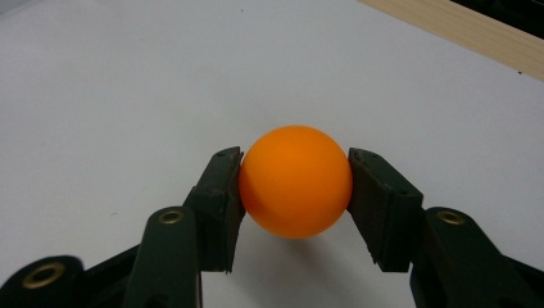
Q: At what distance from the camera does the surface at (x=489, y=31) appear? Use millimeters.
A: about 244 mm
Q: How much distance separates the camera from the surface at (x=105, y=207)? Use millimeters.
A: about 142 mm
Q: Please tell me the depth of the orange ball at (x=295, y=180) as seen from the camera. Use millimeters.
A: about 75 mm
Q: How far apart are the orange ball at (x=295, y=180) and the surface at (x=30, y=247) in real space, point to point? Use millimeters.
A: about 139 mm
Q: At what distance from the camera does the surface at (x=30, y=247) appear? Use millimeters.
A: about 132 mm
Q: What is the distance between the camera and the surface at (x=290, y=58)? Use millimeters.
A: about 196 mm
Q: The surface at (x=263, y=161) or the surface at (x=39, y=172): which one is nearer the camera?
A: the surface at (x=263, y=161)
